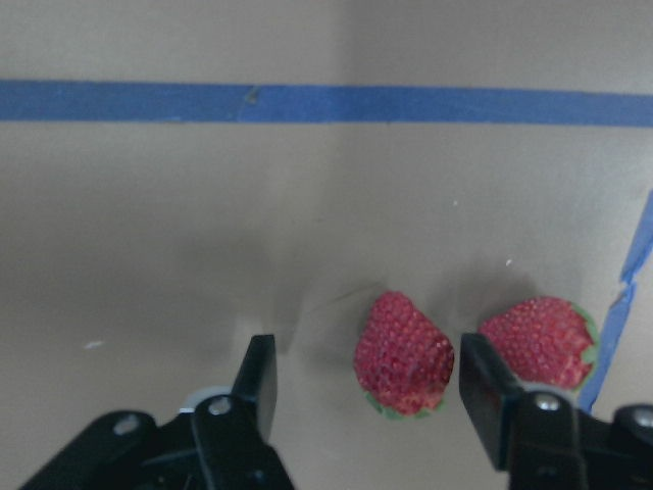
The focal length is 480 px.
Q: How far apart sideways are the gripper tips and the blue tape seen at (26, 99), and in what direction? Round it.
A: 9 cm to the left
